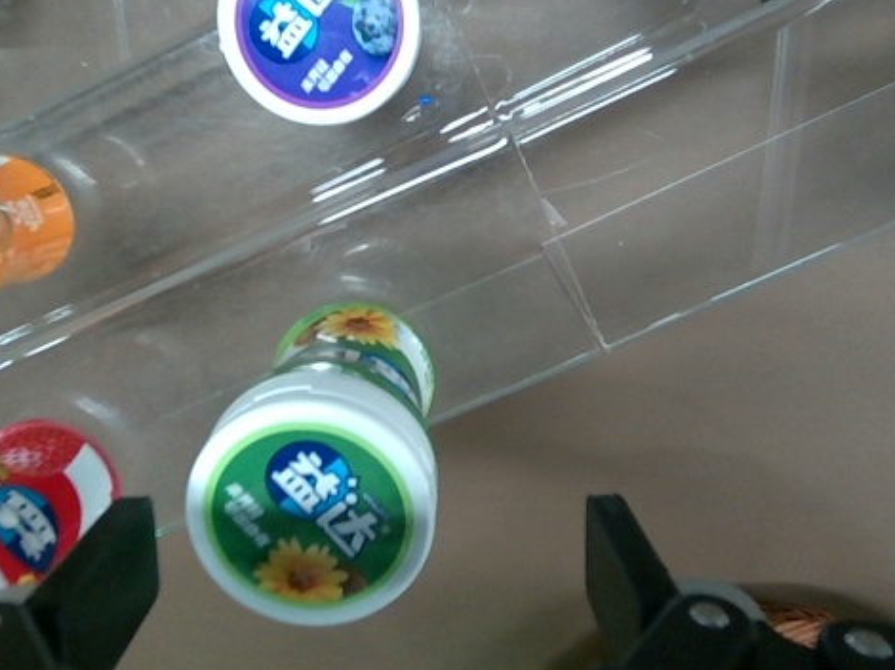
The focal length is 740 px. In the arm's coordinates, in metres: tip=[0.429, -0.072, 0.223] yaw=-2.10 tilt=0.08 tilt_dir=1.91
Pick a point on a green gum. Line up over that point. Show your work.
Green gum: pixel (317, 488)
Spot straight below the gripper: (378, 498)
Offset right in the picture ≈ -0.013 m
Offset up in the picture ≈ 0.003 m
Picture right, in the arm's axes = (cos(yaw), sin(yaw)) = (cos(-2.10), sin(-2.10)) = (-0.505, -0.863)
Picture up, in the arm's axes = (-sin(yaw), cos(yaw)) = (0.863, -0.505)
Move = offset right × picture right + offset up × picture up = -0.013 × (-0.505, -0.863) + 0.003 × (0.863, -0.505) = (0.009, 0.010) m
Goal = tip + move = (0.429, -0.072) + (0.009, 0.010) = (0.438, -0.062) m
Length of the move = √(0.009² + 0.010²) = 0.013 m
Lined up already (within 0.02 m)? 0.013 < 0.02, so yes
